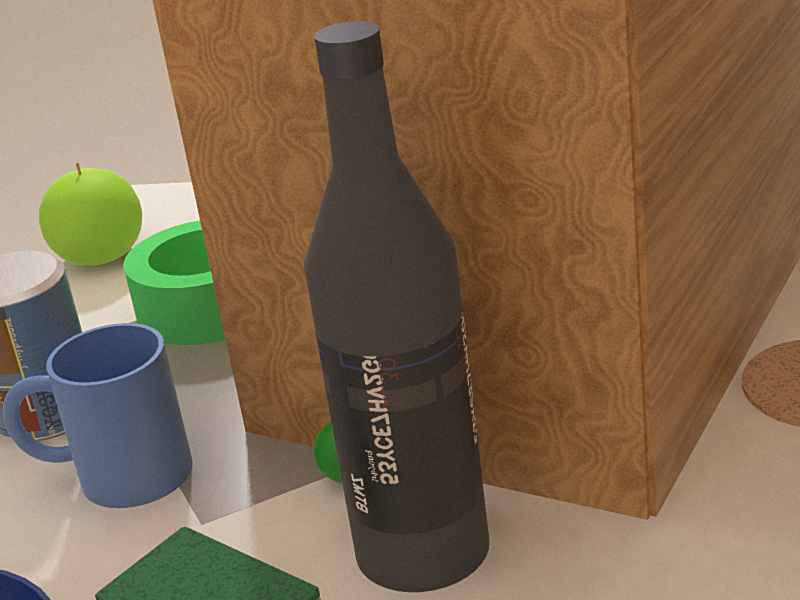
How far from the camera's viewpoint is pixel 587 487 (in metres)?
0.77

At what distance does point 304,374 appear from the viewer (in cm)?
83.7

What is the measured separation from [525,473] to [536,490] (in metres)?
0.01

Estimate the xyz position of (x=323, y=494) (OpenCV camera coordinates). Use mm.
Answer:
(-46, 117, 820)

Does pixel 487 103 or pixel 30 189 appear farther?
pixel 30 189

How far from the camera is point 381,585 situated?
2.428 ft

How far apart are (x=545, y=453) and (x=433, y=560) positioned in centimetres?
9.7

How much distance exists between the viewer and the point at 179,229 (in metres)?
1.06

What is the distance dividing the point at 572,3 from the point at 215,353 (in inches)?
17.66

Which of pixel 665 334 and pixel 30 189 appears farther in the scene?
pixel 30 189

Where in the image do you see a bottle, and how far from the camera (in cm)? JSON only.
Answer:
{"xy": [391, 340], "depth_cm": 65.6}

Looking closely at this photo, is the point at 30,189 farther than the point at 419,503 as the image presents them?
Yes

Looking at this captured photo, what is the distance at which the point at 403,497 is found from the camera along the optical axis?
702 millimetres

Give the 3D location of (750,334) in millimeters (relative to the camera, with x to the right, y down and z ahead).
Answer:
(232, 23, 899)

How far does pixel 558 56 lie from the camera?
2.126 ft

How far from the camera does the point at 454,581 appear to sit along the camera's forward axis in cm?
73.4

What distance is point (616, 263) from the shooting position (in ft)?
2.26

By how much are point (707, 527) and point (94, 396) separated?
14.07 inches
